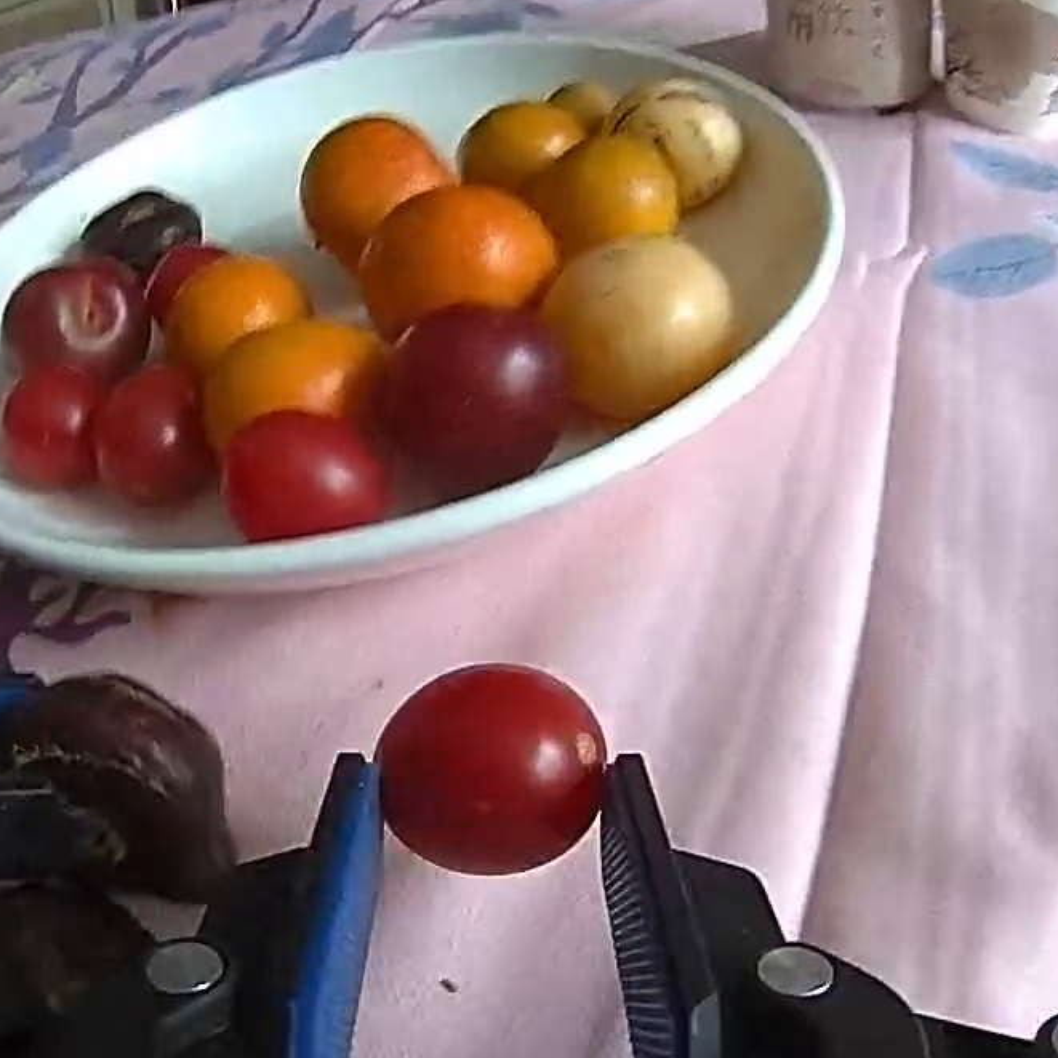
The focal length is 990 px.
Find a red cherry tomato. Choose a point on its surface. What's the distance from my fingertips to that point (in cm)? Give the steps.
Where the fingertips would meet: at (502, 808), depth ≈ 12.9 cm
Red cherry tomato: at (492, 759), depth ≈ 12.1 cm
Forward = object depth - fingertip depth = 12.1 - 12.9 = -0.8 cm
Right of the fingertips ≈ -0.1 cm
Down from the fingertips ≈ -0.9 cm
Total distance = √(forward² + right² + down²) = √((-0.8)² + (-0.1)² + (-0.9)²) = 1.2 cm
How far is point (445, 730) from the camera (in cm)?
12.5
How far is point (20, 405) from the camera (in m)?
0.22
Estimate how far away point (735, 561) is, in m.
0.19
